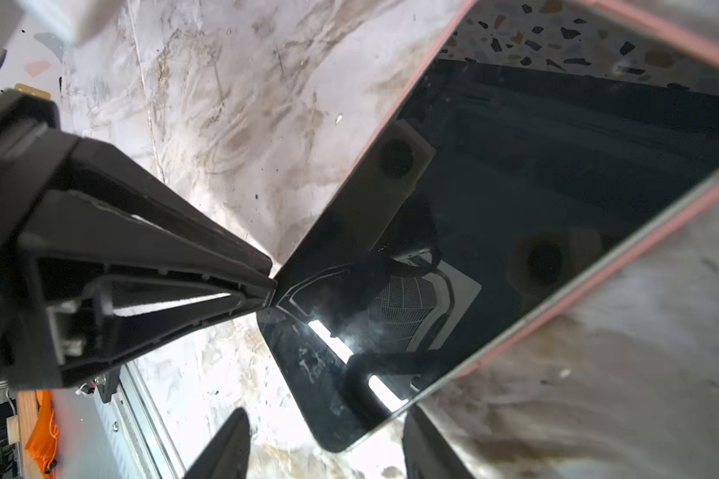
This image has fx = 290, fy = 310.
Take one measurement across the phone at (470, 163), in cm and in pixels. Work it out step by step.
True size ≈ 7.9 cm
Opposite edges: (411, 81), (570, 303)
Size in pixels = √((570 - 411)² + (303 - 81)²) = 273 px
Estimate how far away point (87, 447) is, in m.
0.404
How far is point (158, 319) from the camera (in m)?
0.117
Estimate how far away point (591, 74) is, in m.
0.073
